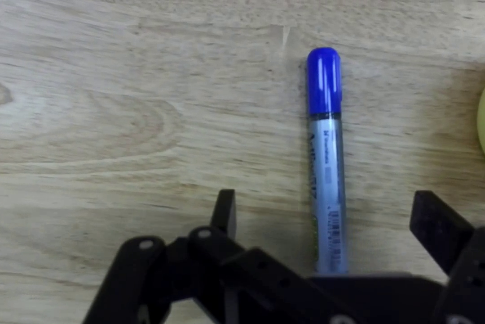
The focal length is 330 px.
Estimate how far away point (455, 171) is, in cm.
19.6
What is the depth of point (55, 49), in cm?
18.5
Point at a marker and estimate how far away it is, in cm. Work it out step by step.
Pixel: (323, 63)
Opposite edges: (309, 161), (343, 160)
Span in pixels = √((343 − 309)² + (161 − 160)²) = 34 px
True span ≈ 1.8 cm
Depth = focal length × true span / span in pixels = 330 × 1.8 / 34 = 17.5 cm
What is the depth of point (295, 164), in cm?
19.1
